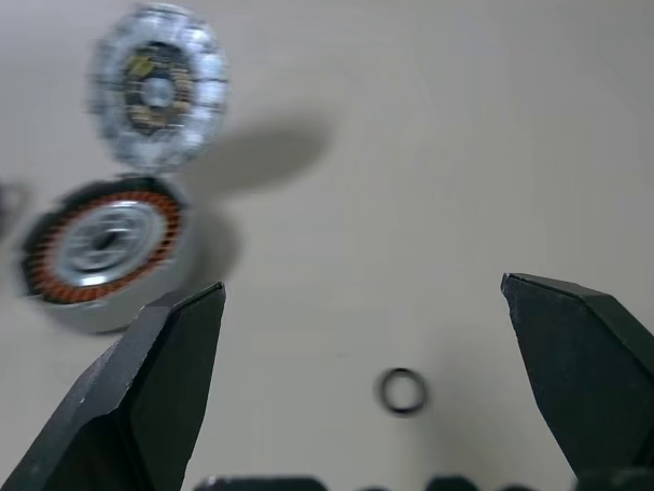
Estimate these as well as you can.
how far away is the surface at (129, 384) from the camera in this shot
A: 1.0 centimeters
B: 1.8 centimeters
C: 6.1 centimeters
D: 3.3 centimeters
C
how far away is the surface at (123, 467) from the camera in this shot
A: 6.1 centimeters
B: 11.9 centimeters
A
how far away is the surface at (528, 299) from the camera in this shot
A: 9.6 centimeters
B: 17.9 centimeters
A
